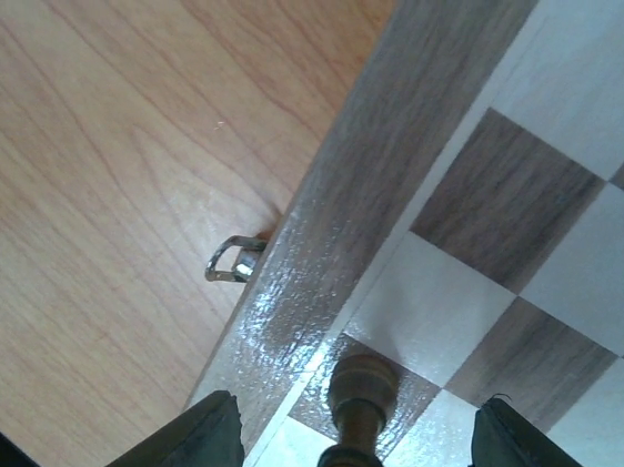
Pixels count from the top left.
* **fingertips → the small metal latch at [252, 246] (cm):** 5
